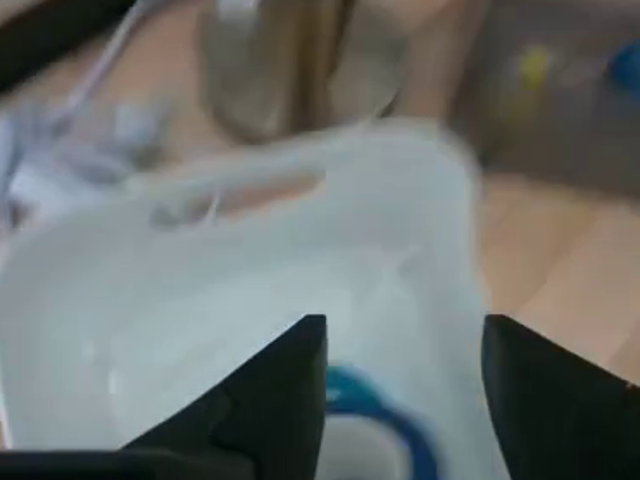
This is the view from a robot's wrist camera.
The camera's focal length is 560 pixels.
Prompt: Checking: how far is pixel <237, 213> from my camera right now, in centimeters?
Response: The depth is 19.7 cm.

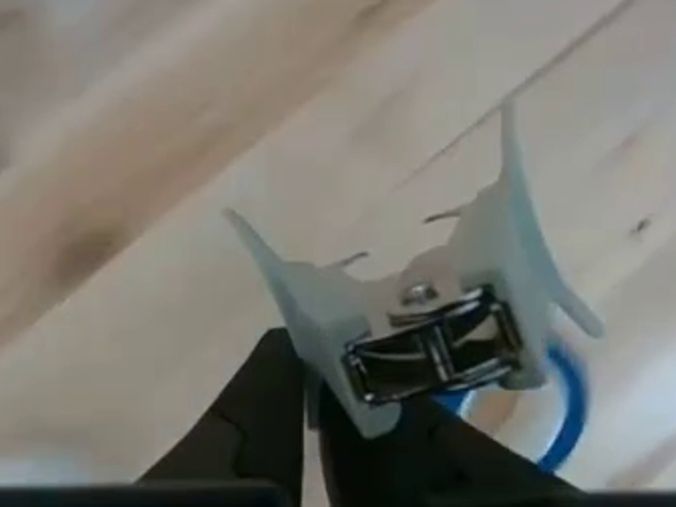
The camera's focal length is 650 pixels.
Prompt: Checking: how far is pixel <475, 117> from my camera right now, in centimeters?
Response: The depth is 24.0 cm.

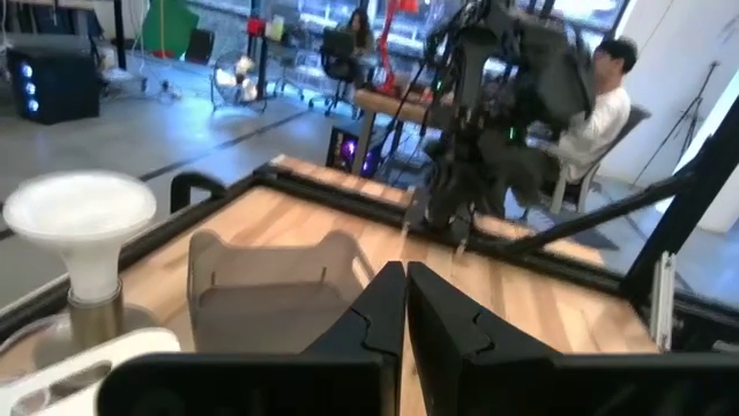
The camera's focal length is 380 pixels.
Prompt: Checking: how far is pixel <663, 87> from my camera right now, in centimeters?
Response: The depth is 374.3 cm.

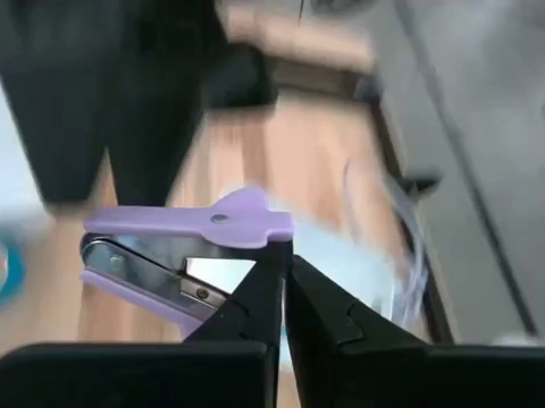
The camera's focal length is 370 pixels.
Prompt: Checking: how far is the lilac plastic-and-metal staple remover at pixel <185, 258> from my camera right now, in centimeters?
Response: The depth is 9.4 cm.

